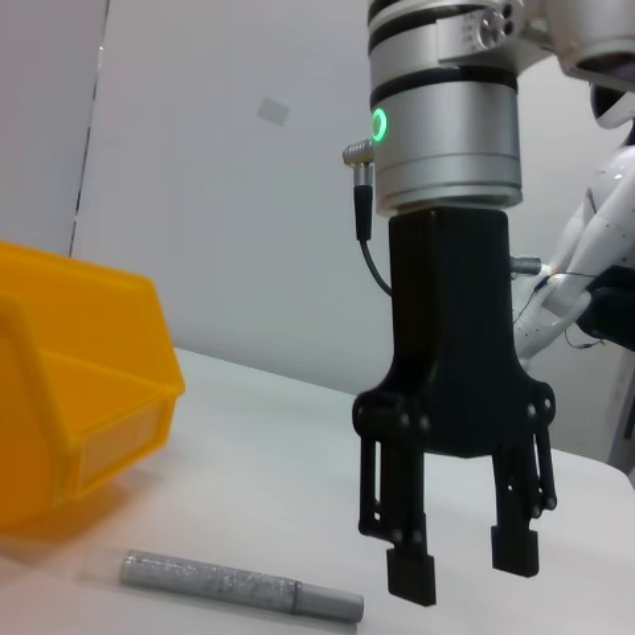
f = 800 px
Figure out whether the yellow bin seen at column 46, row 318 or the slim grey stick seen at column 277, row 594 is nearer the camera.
The slim grey stick.

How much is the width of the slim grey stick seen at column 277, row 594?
1.4 cm.

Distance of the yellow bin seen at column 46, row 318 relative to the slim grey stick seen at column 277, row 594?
22.9 cm.

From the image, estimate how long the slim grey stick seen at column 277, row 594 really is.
11.3 cm.

